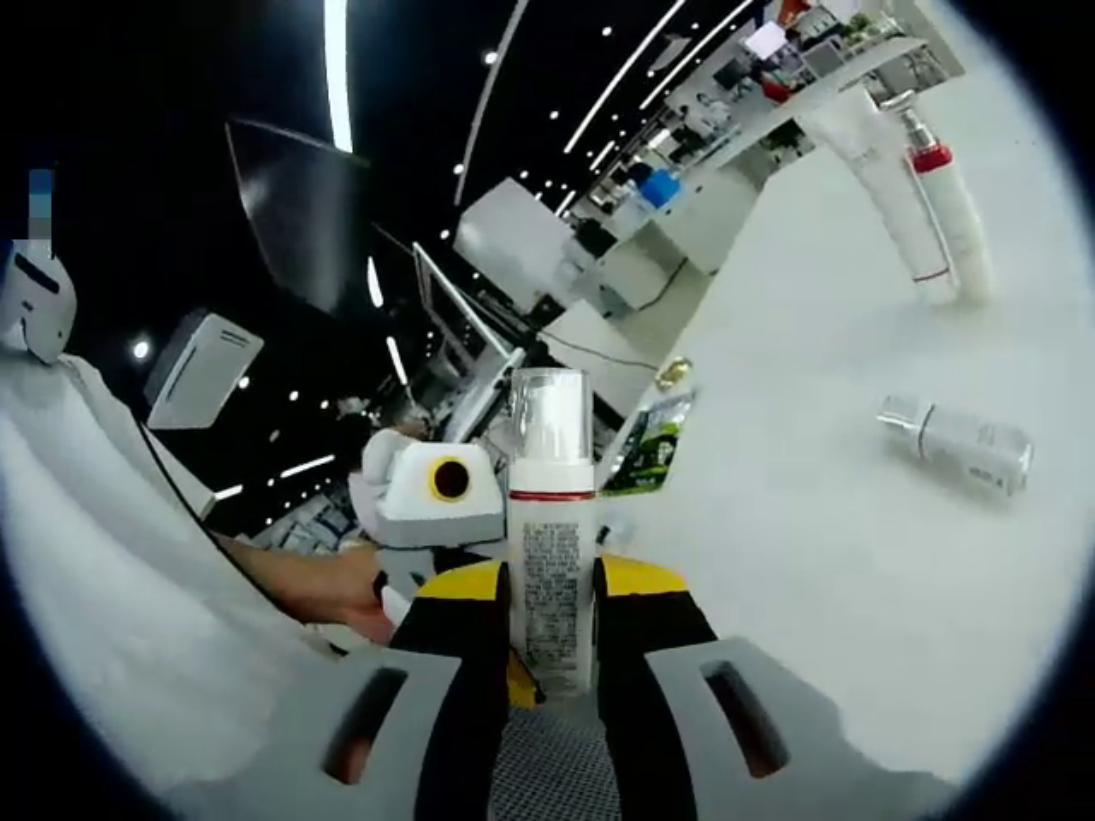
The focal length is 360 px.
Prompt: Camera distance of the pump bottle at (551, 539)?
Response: 0.100 metres

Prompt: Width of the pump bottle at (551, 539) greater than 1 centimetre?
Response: yes

